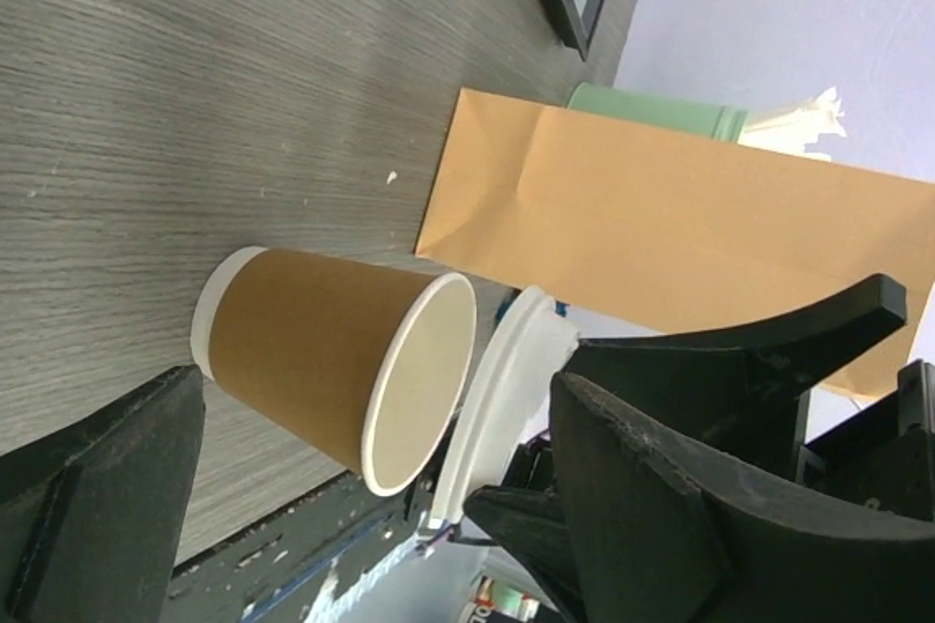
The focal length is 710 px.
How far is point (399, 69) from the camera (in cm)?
36.7
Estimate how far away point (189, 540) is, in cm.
32.5
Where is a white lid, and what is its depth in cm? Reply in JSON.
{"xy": [530, 348], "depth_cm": 22.9}
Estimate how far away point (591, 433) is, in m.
0.113
